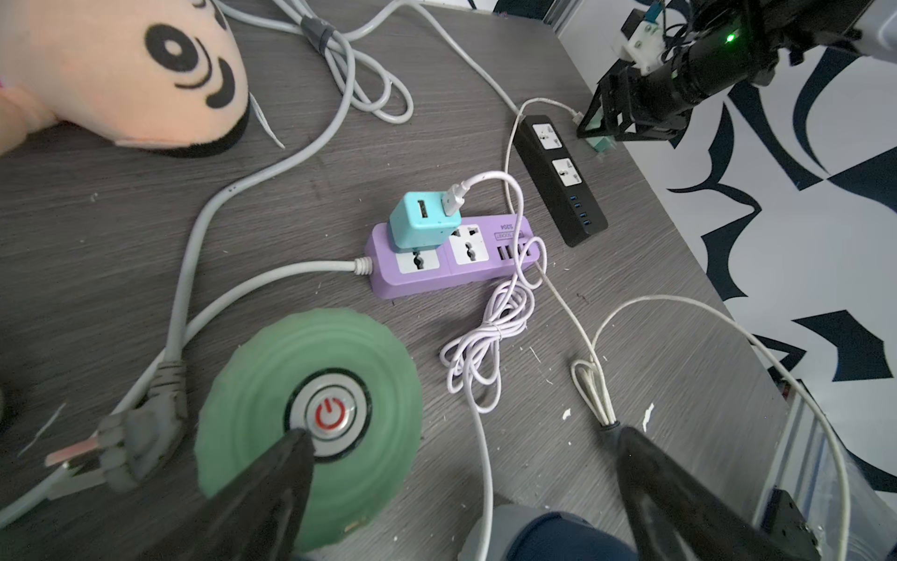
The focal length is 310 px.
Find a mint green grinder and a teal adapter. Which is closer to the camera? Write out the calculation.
Mint green grinder: pixel (272, 369), depth: about 10.8 cm
Teal adapter: pixel (422, 219), depth: about 20.5 cm
Comparison: 10.8 < 20.5
Closer: mint green grinder
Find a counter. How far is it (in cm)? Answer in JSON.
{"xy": [120, 243], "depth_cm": 18.9}
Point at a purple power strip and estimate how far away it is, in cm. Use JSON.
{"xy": [437, 276], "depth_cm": 24.7}
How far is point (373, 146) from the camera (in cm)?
30.3
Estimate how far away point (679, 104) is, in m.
0.350
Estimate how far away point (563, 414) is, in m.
0.289
